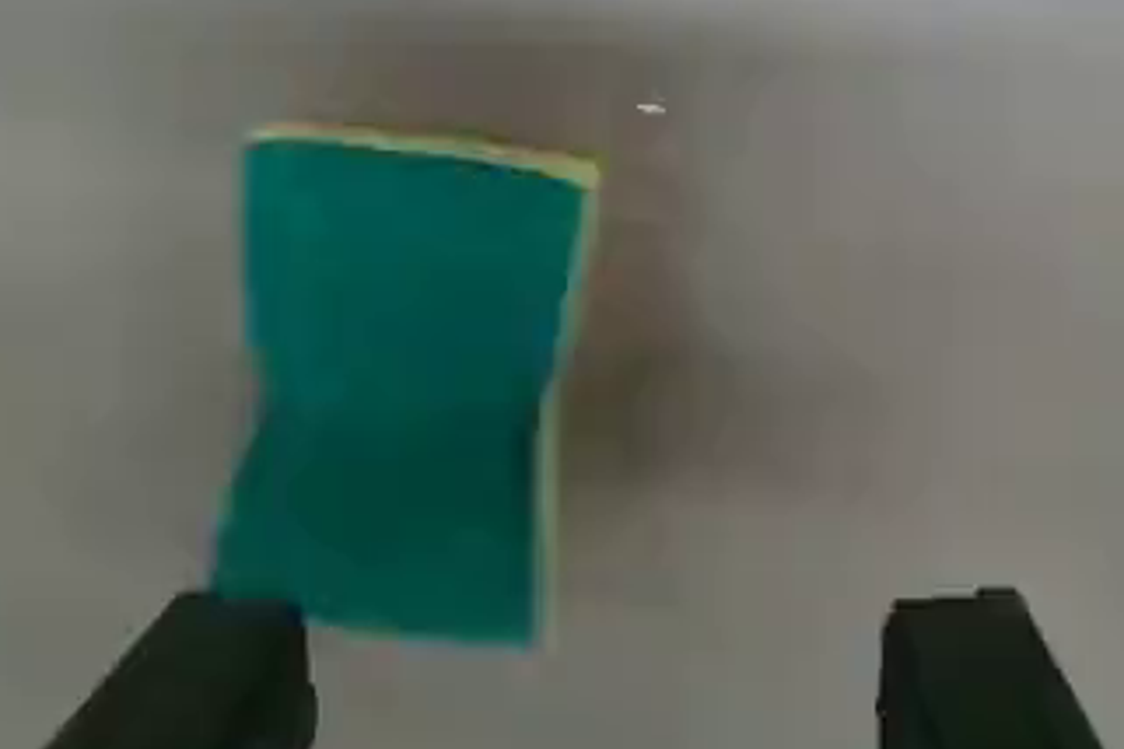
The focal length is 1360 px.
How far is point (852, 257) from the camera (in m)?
0.297
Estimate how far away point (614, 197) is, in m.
0.295
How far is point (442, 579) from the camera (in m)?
0.279
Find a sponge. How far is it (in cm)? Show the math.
Pixel: (411, 264)
Opposite edges: (368, 628), (424, 138)
Size in the image = √((424 − 368)² + (628 − 138)²) = 493 px
Physical size ≈ 10.2 cm
Distance from the camera = focal length × physical size ÷ size in the image = 1360 × 10.2 ÷ 493 = 28.1 cm
